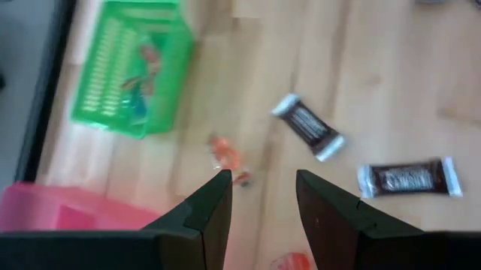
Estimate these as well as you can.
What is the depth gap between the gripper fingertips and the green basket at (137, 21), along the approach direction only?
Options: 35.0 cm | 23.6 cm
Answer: 23.6 cm
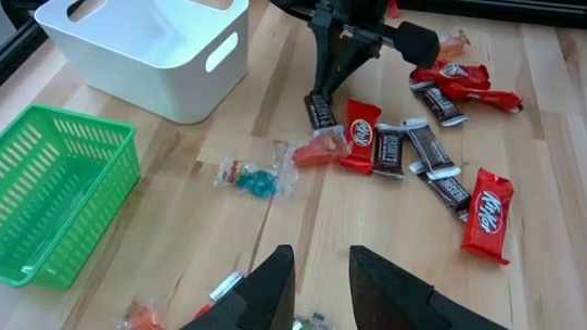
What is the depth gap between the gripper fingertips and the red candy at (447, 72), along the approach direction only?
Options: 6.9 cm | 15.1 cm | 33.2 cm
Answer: 33.2 cm
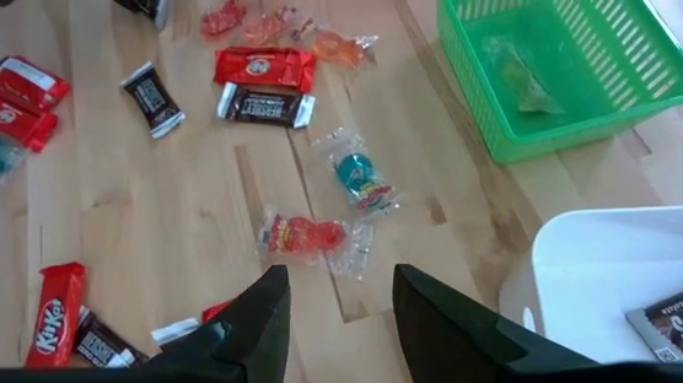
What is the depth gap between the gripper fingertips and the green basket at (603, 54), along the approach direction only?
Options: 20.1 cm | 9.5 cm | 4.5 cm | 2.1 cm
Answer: 20.1 cm
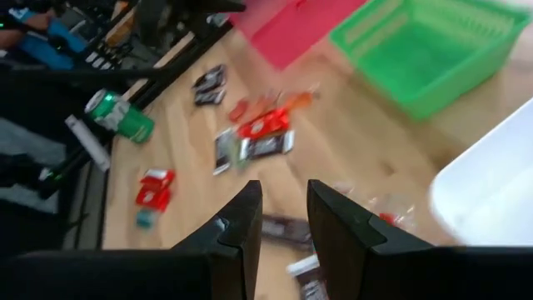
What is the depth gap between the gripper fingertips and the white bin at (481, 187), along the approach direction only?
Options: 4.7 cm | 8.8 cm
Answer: 8.8 cm
